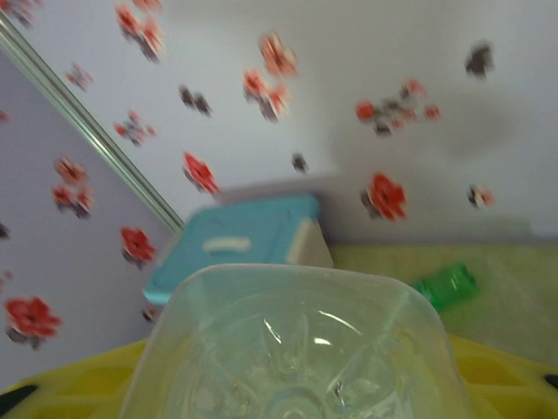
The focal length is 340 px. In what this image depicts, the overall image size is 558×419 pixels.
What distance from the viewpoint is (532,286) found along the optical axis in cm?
51.5

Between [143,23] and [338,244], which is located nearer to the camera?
[143,23]

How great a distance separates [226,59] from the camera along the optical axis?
56.1 cm

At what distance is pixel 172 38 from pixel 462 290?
24.67 inches

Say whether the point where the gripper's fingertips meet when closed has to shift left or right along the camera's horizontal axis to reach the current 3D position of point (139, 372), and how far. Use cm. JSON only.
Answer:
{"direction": "left", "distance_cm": 3.1}

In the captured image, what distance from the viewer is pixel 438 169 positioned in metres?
0.556

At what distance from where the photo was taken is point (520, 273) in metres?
0.537

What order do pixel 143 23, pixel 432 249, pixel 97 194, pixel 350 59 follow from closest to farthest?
pixel 350 59
pixel 143 23
pixel 432 249
pixel 97 194

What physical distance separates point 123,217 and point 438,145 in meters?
0.746

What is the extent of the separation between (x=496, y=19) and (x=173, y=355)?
0.489m

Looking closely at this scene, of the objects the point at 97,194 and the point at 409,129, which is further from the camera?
the point at 97,194

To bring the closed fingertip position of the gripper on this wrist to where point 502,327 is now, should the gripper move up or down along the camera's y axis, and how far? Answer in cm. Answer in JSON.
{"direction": "down", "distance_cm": 13.6}

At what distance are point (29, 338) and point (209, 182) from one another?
19.33 inches

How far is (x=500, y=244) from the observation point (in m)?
0.589

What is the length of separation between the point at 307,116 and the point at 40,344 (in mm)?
714

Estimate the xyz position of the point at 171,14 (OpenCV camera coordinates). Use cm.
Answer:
(-17.7, -31.5, 54.2)

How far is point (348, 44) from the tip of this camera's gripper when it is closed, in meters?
0.474

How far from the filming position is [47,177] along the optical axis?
734 mm

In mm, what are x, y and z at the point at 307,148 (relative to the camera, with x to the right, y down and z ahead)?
(48, -113, 627)

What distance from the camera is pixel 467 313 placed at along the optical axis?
1.739 ft

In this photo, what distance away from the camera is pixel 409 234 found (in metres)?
0.680

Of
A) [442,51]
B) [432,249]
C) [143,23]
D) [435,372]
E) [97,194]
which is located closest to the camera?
[435,372]

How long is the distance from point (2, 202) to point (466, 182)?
864 millimetres

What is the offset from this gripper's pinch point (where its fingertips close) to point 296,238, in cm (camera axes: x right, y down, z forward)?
(2.4, 1.1, 46.9)

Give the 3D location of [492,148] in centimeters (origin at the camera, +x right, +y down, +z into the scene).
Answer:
(31.2, -9.1, 49.8)

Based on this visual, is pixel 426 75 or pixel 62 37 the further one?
pixel 62 37

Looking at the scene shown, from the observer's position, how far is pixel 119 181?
867mm
